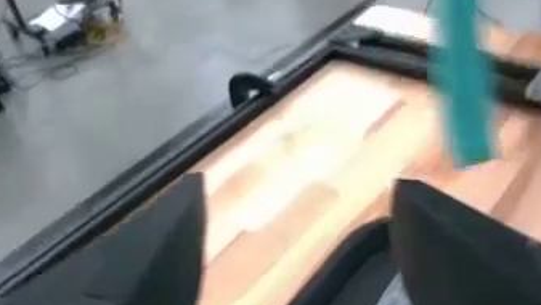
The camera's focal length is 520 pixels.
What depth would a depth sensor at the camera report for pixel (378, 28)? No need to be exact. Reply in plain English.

I'd estimate 842 millimetres.

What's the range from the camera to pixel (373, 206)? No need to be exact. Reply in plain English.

Looks like 551 millimetres.

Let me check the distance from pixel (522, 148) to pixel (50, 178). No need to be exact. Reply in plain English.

approx 2160 millimetres

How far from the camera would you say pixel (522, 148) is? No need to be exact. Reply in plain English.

Looks like 585 millimetres.

